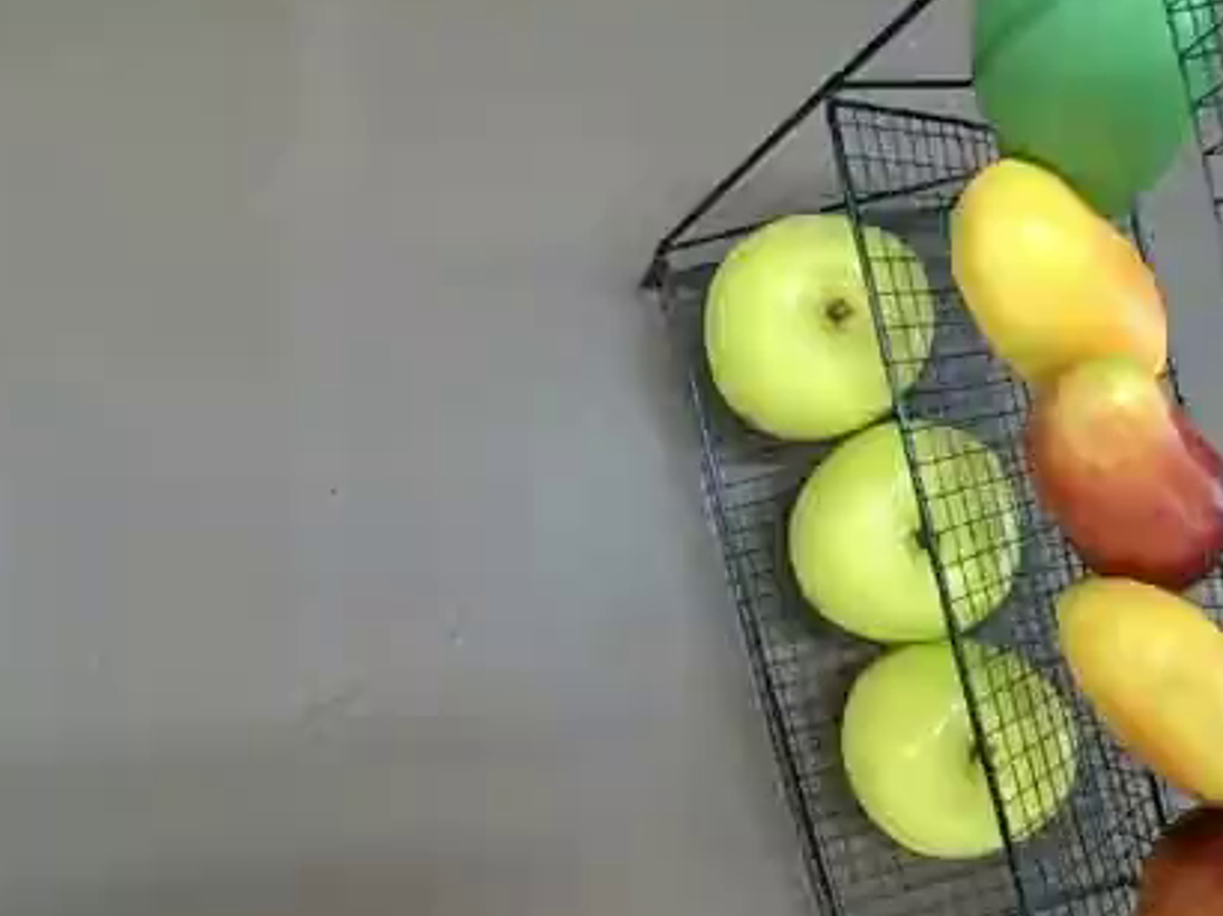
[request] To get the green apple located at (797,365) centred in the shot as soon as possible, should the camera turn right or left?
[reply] right
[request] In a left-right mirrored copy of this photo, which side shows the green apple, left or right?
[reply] left
